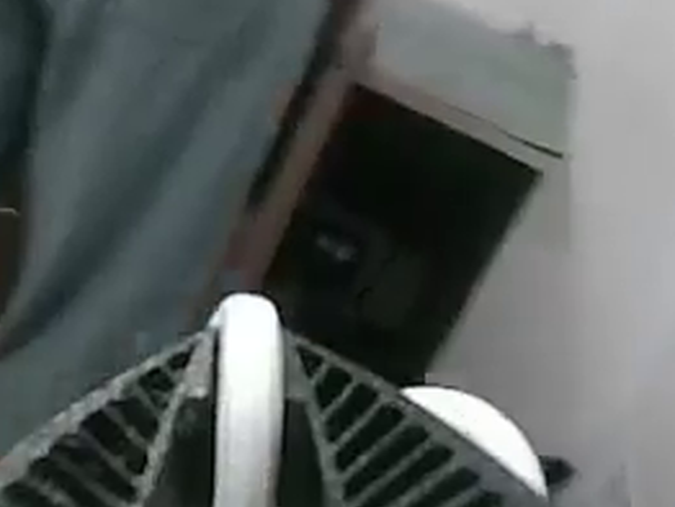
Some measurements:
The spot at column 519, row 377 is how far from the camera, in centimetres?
194.4 centimetres
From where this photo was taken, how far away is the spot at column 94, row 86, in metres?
0.867 metres
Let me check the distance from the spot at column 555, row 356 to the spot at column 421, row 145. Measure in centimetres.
45.6 centimetres
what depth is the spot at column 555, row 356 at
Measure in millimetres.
1911 millimetres
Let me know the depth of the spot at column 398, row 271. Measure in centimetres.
179.8 centimetres
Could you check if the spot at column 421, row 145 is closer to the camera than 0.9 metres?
nope
